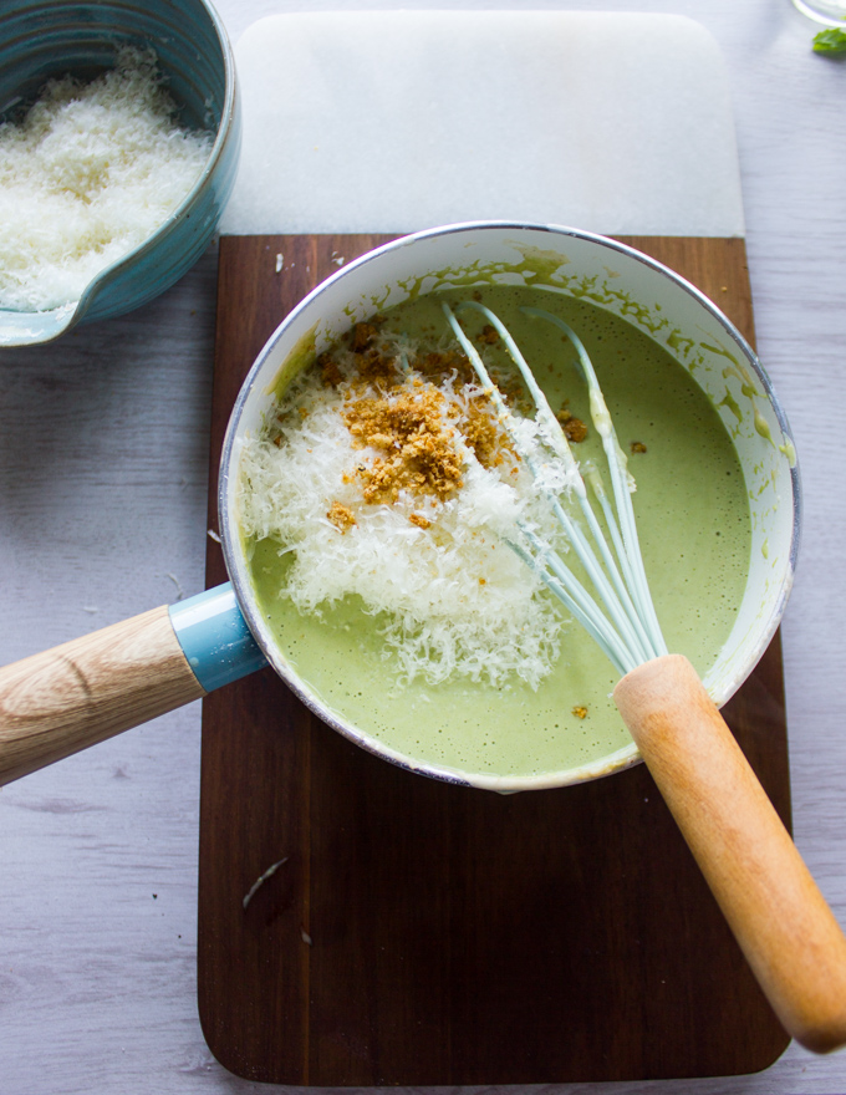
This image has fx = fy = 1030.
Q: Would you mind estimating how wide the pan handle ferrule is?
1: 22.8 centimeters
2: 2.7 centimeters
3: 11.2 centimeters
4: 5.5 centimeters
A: 2
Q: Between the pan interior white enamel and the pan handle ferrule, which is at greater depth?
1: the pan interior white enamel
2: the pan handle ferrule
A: 1
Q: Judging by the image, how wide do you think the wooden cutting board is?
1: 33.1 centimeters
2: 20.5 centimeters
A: 2
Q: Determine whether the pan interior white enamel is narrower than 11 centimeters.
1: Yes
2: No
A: 2
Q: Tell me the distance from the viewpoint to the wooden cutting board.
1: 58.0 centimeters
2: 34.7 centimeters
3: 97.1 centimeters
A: 2
